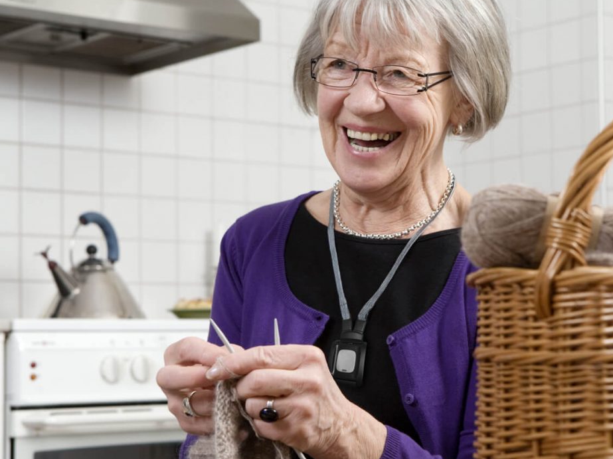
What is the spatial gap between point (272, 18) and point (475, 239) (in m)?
2.90

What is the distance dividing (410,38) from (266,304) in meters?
0.39

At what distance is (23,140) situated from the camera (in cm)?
289

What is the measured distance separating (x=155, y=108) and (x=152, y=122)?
0.05 meters

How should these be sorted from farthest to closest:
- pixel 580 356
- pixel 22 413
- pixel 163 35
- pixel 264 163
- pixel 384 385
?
1. pixel 264 163
2. pixel 163 35
3. pixel 22 413
4. pixel 384 385
5. pixel 580 356

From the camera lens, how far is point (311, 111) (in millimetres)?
1430

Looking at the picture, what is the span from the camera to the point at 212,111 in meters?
3.28

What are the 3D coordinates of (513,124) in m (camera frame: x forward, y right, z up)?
(3.09, 0.66, 0.33)

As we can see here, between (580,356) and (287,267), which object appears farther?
(287,267)

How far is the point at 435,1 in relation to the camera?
1189 mm

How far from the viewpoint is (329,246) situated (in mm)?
1313

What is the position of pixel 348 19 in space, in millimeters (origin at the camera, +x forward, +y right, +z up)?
(1205, 52, 259)

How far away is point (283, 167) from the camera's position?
3427mm

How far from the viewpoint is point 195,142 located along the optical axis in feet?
10.6

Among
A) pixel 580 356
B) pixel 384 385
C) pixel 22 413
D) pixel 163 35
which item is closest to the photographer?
pixel 580 356

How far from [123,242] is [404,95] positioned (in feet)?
6.54

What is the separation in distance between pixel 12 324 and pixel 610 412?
1947 millimetres

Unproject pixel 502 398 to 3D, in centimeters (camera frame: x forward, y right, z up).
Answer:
(63, 13, -11)

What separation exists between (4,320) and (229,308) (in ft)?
3.83

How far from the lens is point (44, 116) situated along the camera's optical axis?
2924 millimetres

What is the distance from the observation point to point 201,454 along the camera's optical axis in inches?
34.2

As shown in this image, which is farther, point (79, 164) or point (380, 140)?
point (79, 164)
